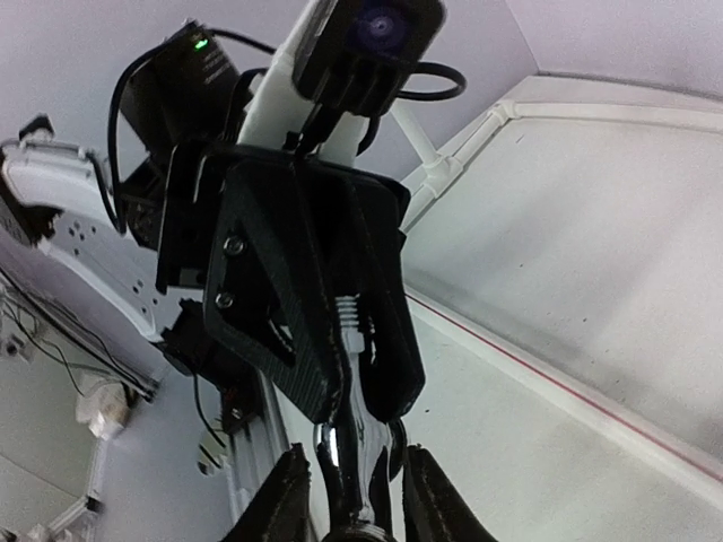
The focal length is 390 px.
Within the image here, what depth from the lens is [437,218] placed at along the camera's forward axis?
0.54 metres

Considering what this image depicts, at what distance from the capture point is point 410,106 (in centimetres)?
65.2

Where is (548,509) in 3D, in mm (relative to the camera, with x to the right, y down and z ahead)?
(141, 172, 221)

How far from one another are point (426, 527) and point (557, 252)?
1.233 ft

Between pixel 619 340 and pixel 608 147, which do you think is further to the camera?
pixel 608 147

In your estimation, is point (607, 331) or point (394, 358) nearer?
point (394, 358)

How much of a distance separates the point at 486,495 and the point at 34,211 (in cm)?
50.5

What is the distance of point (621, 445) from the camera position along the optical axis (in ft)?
0.71

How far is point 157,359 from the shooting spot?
0.72 meters

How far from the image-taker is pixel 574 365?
11.20 inches

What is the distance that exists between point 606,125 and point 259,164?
1.729 ft

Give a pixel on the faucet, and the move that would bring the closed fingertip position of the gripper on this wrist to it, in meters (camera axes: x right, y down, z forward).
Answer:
(359, 424), offset (-0.001, -0.014, -0.004)

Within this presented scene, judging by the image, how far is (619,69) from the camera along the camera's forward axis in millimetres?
490

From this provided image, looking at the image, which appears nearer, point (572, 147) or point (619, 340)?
point (619, 340)

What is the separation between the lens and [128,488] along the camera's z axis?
0.57m

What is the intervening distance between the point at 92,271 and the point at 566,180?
576 mm

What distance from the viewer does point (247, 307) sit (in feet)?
0.43

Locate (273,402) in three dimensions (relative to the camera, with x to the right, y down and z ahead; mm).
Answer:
(-103, 170, 482)
